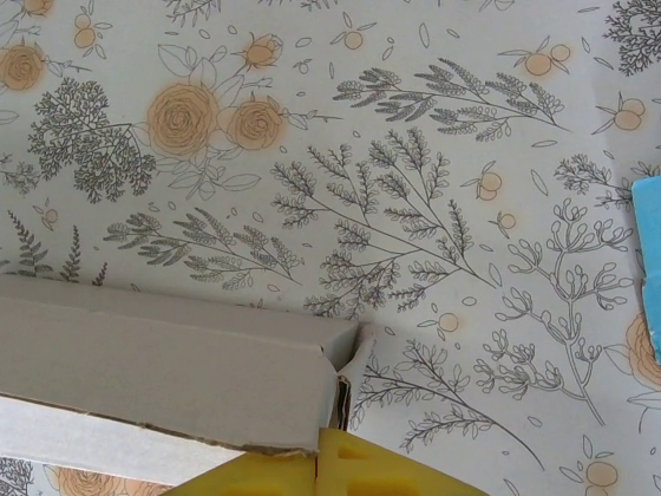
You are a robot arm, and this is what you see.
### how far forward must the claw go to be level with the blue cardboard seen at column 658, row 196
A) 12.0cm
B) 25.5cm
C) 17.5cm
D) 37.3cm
A

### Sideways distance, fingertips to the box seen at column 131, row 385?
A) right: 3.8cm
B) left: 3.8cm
B

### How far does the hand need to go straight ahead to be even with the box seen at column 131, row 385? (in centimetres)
0.7cm

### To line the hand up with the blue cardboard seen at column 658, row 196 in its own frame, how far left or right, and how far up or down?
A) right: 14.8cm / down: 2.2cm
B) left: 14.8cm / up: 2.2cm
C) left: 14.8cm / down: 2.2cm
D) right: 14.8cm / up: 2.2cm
D

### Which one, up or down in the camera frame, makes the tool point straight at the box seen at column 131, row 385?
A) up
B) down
A

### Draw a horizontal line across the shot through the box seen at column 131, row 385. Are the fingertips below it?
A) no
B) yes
B

